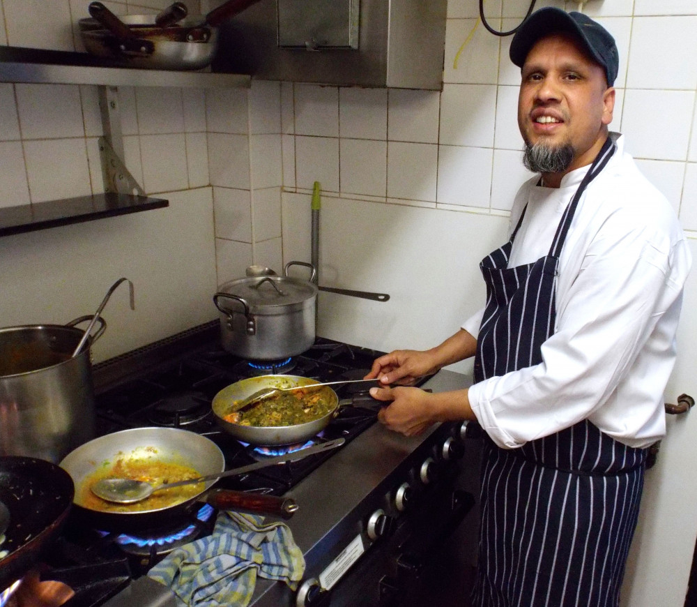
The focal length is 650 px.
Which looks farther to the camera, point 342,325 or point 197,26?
point 342,325

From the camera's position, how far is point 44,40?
127 cm

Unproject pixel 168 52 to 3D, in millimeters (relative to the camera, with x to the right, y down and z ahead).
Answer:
(-338, -470, 1220)

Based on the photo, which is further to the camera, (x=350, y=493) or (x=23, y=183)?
(x=23, y=183)

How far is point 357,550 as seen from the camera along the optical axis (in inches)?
42.1

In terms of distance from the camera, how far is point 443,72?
4.78 ft

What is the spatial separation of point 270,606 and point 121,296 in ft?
2.87

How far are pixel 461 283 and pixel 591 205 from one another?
0.54 metres

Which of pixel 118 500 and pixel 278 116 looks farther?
pixel 278 116

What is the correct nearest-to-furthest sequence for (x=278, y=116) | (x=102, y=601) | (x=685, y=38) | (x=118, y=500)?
(x=102, y=601) < (x=118, y=500) < (x=685, y=38) < (x=278, y=116)

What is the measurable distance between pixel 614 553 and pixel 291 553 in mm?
601

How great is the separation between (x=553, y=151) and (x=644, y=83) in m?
0.35

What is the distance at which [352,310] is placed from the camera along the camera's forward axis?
177 cm

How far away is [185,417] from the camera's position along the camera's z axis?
128cm

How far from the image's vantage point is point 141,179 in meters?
1.54

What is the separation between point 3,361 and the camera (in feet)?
3.72

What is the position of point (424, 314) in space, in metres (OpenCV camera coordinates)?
(0.19, 0.03, 1.64)

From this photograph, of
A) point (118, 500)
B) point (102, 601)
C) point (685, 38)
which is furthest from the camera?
point (685, 38)

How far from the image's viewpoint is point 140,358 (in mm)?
1509

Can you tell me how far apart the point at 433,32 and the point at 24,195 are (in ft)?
2.99

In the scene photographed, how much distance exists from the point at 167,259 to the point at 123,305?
17 centimetres

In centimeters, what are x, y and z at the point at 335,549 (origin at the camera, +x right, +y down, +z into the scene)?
(-2, 38, 102)

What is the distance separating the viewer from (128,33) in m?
1.17
